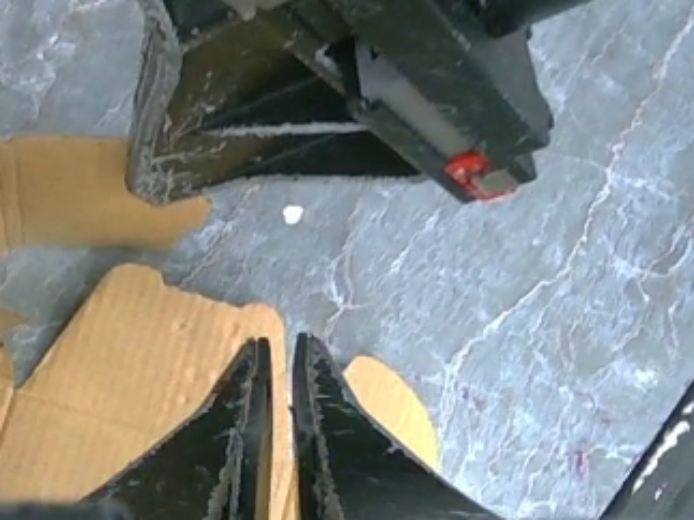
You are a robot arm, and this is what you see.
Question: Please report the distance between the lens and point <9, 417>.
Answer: 24.8 centimeters

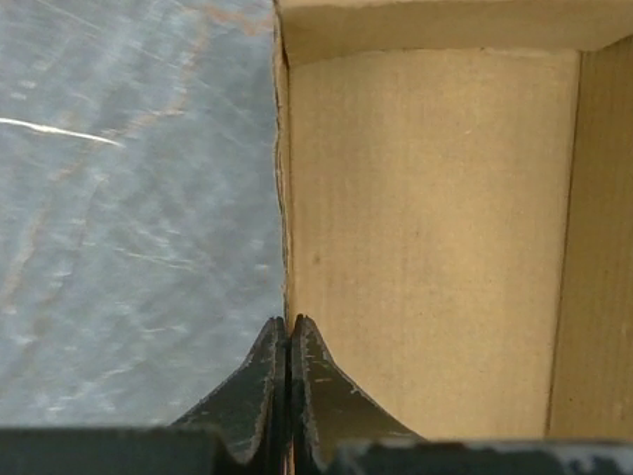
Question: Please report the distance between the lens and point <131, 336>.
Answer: 23.2 centimeters

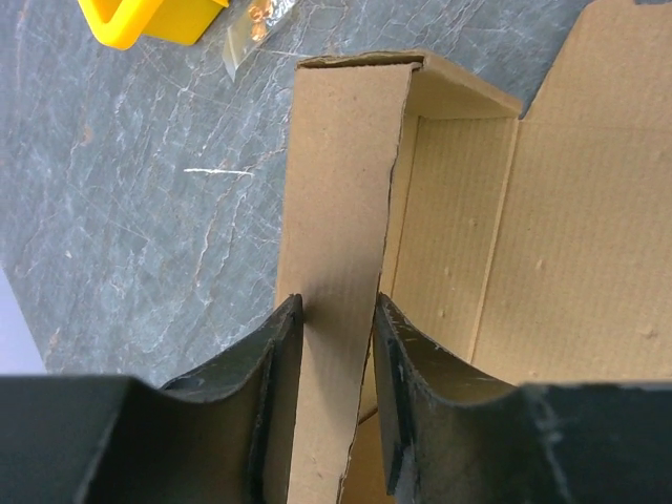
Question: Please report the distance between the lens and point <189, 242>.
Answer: 31.6 centimeters

